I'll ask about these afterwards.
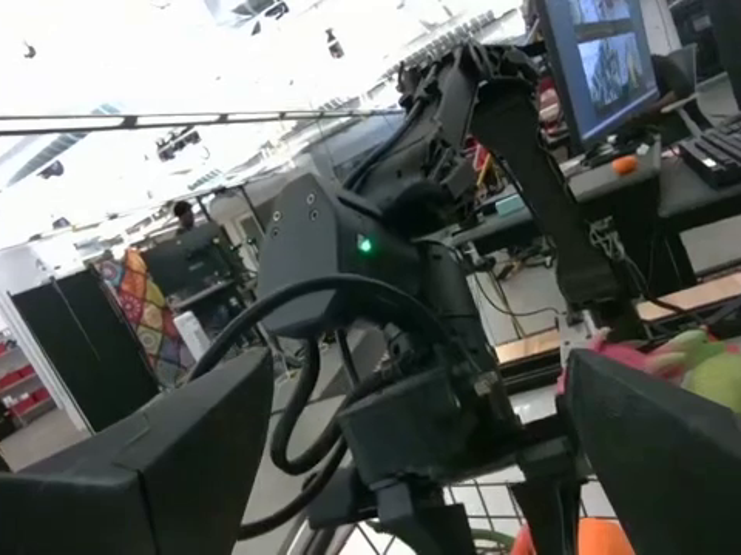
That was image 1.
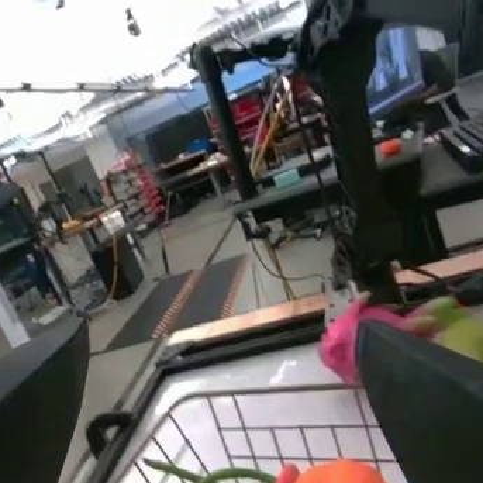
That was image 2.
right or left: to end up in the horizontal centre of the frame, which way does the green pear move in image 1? Left
